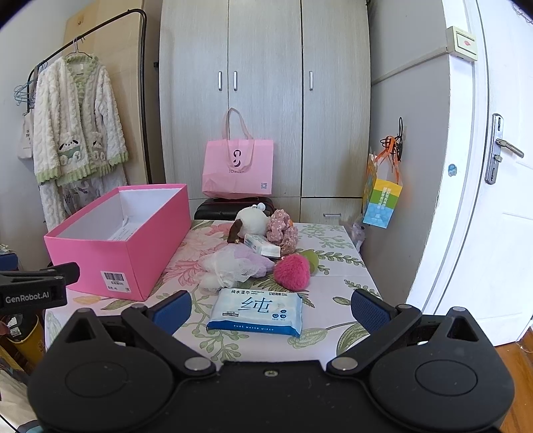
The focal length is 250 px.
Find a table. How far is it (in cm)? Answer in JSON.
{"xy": [333, 240], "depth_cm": 55.1}
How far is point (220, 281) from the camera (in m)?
0.362
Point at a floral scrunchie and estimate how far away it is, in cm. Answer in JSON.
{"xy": [282, 229], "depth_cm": 47.9}
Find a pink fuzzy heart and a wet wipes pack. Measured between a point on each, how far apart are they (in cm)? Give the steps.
Pink fuzzy heart: pixel (293, 271), depth ≈ 37.1 cm
Wet wipes pack: pixel (255, 311), depth ≈ 31.6 cm
Offset in the image plane ≈ 7.0 cm
Depth offset = 37.1 - 31.6 = 5.5 cm
Total distance = √(offset in the image plane² + depth offset²) = √(7.0² + 5.5²) = 8.9 cm
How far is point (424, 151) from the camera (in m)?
0.646
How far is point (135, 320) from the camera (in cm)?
7.2
